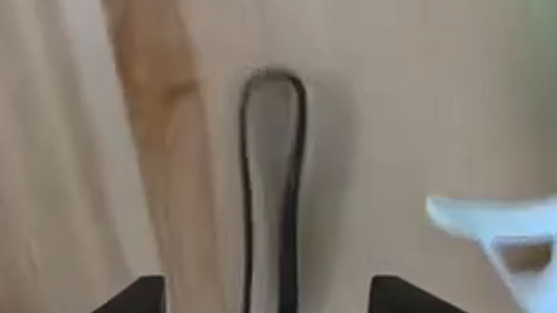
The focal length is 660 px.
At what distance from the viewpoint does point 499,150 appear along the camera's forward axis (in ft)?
0.490

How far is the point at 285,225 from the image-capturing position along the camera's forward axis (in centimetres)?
13.9

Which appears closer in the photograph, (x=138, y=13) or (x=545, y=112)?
(x=138, y=13)

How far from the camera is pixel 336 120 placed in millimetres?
141

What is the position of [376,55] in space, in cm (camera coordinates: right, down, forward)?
(2.0, -2.1, 14.2)

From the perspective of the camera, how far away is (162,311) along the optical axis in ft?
0.320

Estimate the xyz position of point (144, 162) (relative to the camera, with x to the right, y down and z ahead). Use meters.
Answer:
(-0.028, 0.001, 0.133)

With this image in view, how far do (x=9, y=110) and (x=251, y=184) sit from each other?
0.052 m

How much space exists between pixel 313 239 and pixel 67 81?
0.061m

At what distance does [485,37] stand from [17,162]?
4.01 inches

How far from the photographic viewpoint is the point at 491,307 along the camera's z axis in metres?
0.151

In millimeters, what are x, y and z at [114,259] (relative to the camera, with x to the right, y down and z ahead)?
(-34, 21, 132)

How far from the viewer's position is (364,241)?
14.4 centimetres

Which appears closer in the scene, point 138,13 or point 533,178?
point 138,13

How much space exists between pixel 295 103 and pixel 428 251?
4.4cm

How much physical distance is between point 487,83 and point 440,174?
2.2 centimetres

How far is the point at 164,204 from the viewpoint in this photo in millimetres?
134

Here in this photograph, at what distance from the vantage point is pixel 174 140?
0.134 meters

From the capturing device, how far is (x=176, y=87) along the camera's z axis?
134 mm

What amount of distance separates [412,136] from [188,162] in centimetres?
4.9
